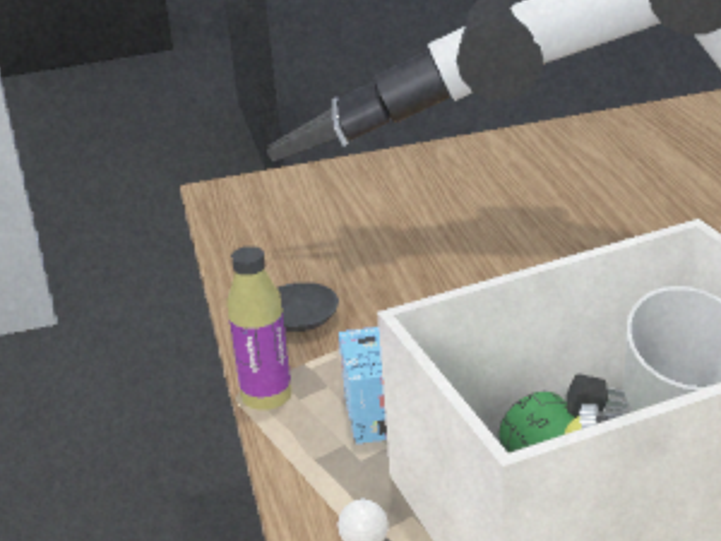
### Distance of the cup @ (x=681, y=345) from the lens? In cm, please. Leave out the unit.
96

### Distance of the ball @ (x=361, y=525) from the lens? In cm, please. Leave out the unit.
91

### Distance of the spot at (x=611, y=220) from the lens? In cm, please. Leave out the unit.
135

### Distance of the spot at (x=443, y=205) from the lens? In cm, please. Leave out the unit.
141

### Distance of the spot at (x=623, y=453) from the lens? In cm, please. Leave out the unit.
80

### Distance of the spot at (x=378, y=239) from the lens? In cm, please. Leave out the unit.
135

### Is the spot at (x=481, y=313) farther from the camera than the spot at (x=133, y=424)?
Nope

